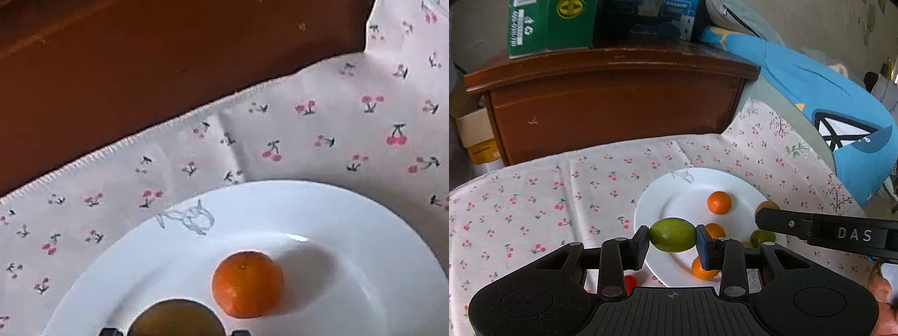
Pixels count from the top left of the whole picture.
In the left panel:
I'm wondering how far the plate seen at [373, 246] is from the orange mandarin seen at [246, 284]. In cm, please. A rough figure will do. 6 centimetres.
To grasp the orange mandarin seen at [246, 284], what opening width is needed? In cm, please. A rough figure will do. 3 centimetres.
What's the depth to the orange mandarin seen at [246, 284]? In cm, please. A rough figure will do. 25 centimetres.
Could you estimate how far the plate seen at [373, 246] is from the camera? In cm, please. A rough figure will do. 26 centimetres.
